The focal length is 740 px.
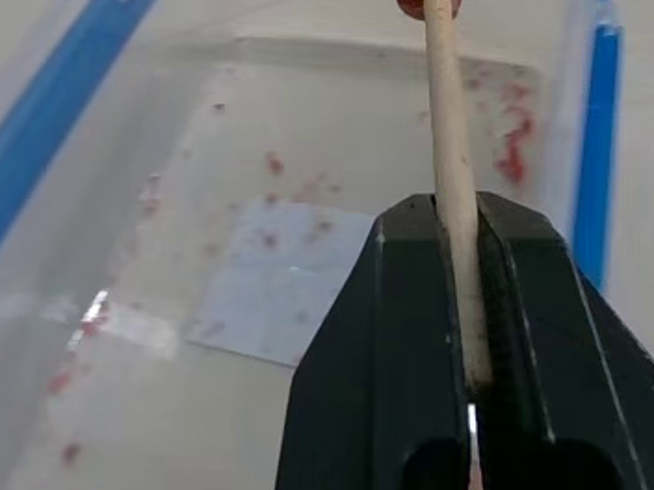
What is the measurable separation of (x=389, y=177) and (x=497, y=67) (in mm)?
56

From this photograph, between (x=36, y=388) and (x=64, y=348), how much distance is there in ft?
0.04

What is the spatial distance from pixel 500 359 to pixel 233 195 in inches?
6.79

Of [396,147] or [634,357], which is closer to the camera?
[634,357]

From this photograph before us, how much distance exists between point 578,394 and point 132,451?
0.521ft

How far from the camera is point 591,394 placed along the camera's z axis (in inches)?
2.41

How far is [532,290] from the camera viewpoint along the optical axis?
0.230 ft

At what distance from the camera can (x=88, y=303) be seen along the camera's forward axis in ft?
0.73

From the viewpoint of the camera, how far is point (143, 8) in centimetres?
22.9

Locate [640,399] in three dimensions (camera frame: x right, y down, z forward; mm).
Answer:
(27, 13, 62)

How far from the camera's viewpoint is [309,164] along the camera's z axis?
0.23m

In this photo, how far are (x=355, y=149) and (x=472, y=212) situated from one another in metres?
0.15

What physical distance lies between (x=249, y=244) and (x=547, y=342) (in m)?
0.16

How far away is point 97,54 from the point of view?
0.22 m

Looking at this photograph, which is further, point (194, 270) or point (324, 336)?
point (194, 270)

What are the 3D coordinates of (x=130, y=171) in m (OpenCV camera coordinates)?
(-0.062, -0.024, 0.238)

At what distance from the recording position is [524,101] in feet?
0.75

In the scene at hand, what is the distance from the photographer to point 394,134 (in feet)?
0.76

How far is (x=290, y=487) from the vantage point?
0.06 m

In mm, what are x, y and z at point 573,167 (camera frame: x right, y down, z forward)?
(57, -18, 166)
